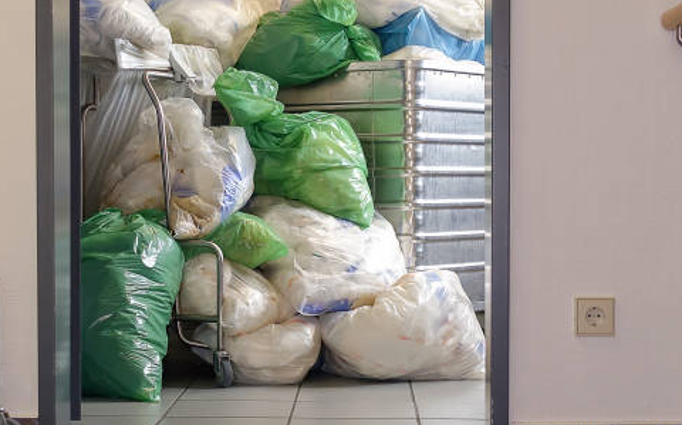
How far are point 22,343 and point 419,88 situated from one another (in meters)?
1.91

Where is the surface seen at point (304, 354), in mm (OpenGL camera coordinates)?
(-110, -432, -3010)

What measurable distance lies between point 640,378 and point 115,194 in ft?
5.79

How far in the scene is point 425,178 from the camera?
3717mm

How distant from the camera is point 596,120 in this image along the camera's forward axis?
2.20 meters

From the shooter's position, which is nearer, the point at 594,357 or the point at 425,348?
the point at 594,357

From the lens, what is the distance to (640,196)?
2204 mm

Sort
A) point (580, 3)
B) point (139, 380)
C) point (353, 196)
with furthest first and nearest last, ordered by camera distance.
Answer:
point (353, 196), point (139, 380), point (580, 3)

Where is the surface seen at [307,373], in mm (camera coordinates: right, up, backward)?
(-105, -507, -3125)

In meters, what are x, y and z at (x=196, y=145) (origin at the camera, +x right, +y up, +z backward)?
(-0.45, 0.21, -3.11)

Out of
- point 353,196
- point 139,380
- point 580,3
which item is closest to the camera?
point 580,3

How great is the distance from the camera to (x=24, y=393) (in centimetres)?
224

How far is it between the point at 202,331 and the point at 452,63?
4.72 ft

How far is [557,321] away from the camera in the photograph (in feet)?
7.22

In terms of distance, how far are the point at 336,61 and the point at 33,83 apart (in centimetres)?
161

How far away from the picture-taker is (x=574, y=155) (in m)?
2.20

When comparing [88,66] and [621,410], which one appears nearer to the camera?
[621,410]

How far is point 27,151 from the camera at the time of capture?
2.23 m

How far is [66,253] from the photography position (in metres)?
2.30

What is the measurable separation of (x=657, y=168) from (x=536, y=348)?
1.58ft

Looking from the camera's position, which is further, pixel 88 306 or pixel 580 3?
pixel 88 306

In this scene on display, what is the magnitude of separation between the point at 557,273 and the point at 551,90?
405 millimetres

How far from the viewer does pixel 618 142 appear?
2.20m
